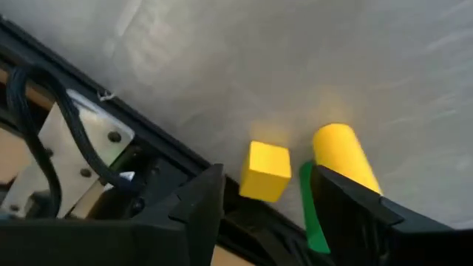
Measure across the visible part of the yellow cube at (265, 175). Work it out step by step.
Real span ~ 4.2 cm
Endpoints: (260, 199), (273, 145)
Apparent span = sqrt((273 - 260)**2 + (199 - 145)**2) = 56 px
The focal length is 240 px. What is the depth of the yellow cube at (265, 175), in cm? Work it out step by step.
Depth = focal length * real span / apparent span = 240 * 4.2 / 56 = 18.0 cm
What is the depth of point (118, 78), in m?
0.163
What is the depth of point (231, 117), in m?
0.176
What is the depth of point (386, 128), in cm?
17.2
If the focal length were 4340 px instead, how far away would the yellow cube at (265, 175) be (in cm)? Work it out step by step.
Depth = focal length * real span / apparent span = 4340 * 4.2 / 56 = 325.5 cm
